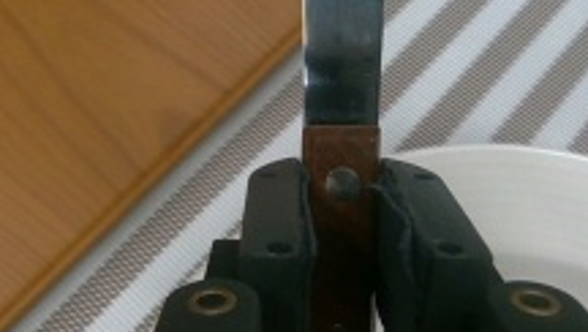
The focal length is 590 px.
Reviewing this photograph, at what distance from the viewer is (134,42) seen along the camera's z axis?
0.701 feet

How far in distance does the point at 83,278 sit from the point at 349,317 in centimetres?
11.7

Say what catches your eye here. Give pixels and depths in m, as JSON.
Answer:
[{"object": "knife", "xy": [344, 34], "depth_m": 0.098}]

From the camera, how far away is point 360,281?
9.8 centimetres

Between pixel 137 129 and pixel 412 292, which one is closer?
pixel 412 292

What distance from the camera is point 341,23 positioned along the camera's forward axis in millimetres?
98

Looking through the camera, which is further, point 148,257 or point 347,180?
point 148,257

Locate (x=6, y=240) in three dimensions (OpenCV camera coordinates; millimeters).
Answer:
(-91, 24, 186)

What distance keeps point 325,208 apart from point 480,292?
0.030 metres

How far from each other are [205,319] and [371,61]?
0.051 meters

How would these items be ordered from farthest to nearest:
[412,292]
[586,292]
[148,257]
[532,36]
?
[532,36] → [148,257] → [586,292] → [412,292]

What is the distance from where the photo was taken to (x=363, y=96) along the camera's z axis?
0.098 m

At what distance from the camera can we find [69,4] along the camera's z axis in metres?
0.219

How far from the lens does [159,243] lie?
0.624 ft

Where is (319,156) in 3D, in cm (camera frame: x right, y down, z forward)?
(0.4, -0.1, 9.8)

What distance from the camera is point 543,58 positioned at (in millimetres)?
219

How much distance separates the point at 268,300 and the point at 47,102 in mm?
156

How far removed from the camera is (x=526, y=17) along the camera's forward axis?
8.89 inches
